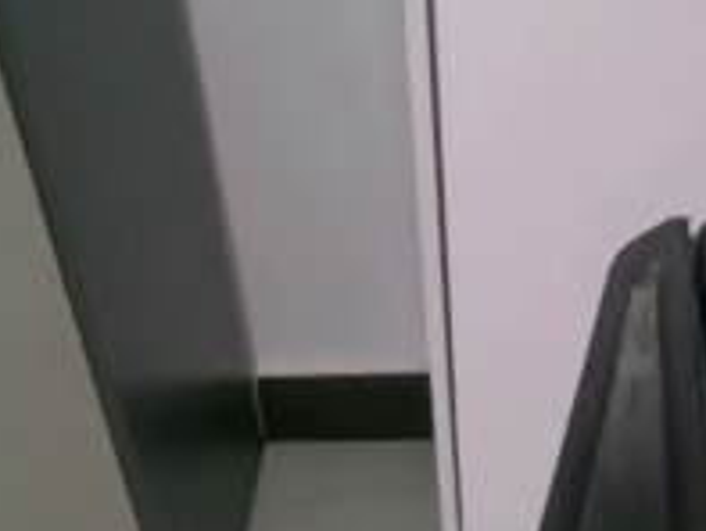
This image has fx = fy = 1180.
<question>At what distance from the camera does the spot at x=525, y=414 appear? I need it in meters. Tell me briefly.</question>
<answer>The spot at x=525, y=414 sits about 0.681 m away.</answer>
<question>Find the distance between the spot at x=80, y=371 and the spot at x=195, y=522. I need it in meters. Tell me briefly.</question>
<answer>The distance is about 0.191 m.</answer>
<question>Tell me the depth offset from the spot at x=5, y=69 to the spot at x=80, y=371. I need it in meters. Tell me briefly.</question>
<answer>Depth difference is 0.095 m.</answer>
